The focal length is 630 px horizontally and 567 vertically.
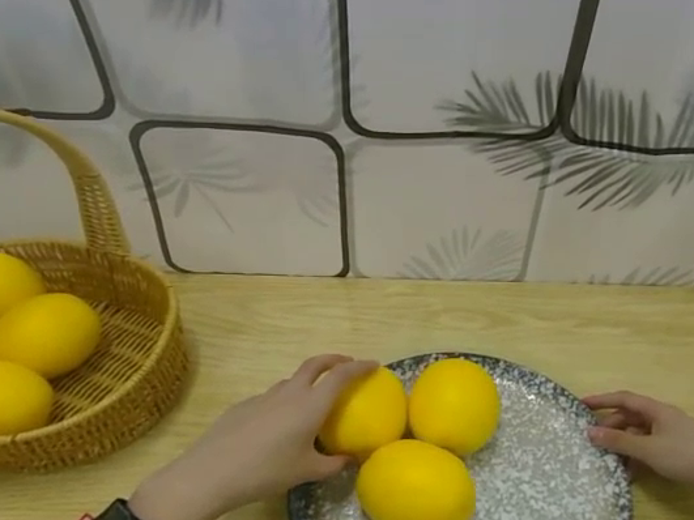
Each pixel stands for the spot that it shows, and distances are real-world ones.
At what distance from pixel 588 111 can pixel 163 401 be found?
465 millimetres

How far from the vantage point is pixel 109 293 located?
655 mm

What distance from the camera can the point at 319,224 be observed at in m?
0.65

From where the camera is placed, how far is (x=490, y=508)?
47.4cm

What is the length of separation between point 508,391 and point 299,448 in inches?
8.69

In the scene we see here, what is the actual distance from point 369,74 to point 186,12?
5.87 inches

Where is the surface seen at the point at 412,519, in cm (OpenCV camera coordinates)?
(4.6, 20.4, 43.0)

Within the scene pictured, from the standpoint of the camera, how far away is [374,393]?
0.48 meters

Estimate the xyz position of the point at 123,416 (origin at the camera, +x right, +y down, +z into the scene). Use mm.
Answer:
(-174, 139, 522)

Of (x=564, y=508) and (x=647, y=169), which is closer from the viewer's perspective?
(x=564, y=508)

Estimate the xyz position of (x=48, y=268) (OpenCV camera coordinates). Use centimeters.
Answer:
(-28.8, 1.1, 66.7)

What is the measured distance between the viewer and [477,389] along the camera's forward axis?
496 millimetres

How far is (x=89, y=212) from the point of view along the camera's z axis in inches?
23.73

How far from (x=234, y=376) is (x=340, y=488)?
167mm

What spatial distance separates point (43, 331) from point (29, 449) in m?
0.11

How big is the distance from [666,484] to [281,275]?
1.485 ft

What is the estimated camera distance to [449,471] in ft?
1.44

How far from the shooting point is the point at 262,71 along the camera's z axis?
555 mm

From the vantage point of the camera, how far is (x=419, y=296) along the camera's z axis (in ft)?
2.20
